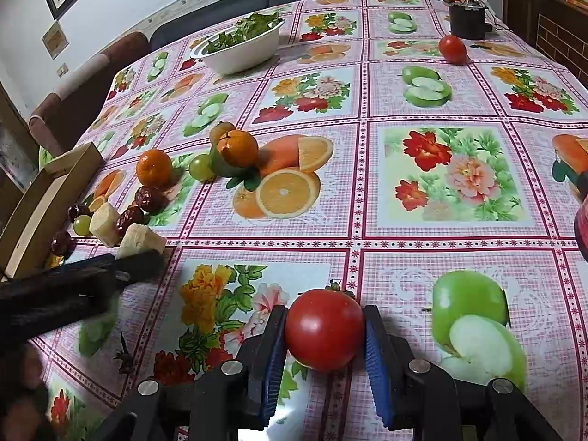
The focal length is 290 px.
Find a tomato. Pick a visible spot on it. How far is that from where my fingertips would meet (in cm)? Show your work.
Where the fingertips would meet: at (325, 318), depth ≈ 12.9 cm
Tomato: at (324, 325), depth ≈ 9.8 cm
Forward = object depth - fingertip depth = 9.8 - 12.9 = -3.1 cm
Right of the fingertips ≈ 0.0 cm
Down from the fingertips ≈ -0.6 cm
Distance = sqrt(forward^2 + right^2 + down^2) = sqrt((-3.1)^2 + 0.0^2 + (-0.6)^2) = 3.2 cm
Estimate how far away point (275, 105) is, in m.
0.273
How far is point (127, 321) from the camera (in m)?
0.157
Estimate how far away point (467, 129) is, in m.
0.192
